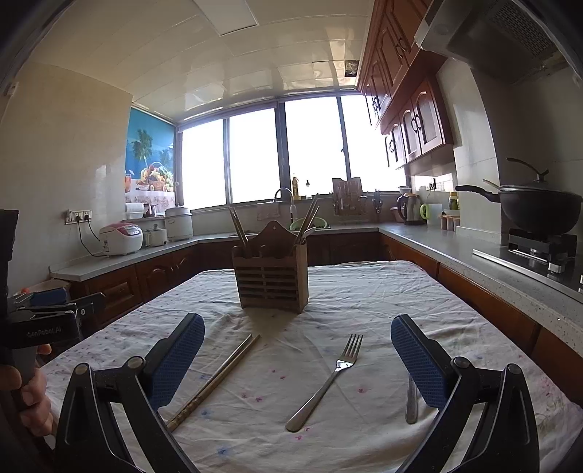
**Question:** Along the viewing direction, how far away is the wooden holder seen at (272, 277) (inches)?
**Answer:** The wooden holder seen at (272, 277) lies at roughly 17.7 inches from the camera.

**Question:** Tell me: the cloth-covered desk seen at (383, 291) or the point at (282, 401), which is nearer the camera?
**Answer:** For the cloth-covered desk seen at (383, 291) versus the point at (282, 401), closer to the camera is the point at (282, 401).

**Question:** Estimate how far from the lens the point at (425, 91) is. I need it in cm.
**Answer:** Along the camera's viewing axis, the point at (425, 91) is 85.6 centimeters out.

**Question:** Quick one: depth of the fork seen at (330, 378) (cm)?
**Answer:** The z-distance from the camera to the fork seen at (330, 378) is 24.0 centimeters.

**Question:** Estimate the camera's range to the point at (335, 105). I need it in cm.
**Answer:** The point at (335, 105) has a depth from the camera of 209.4 centimeters.

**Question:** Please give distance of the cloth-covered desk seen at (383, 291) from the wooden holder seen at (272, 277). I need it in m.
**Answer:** The straight-line distance between the cloth-covered desk seen at (383, 291) and the wooden holder seen at (272, 277) is 0.265 meters.

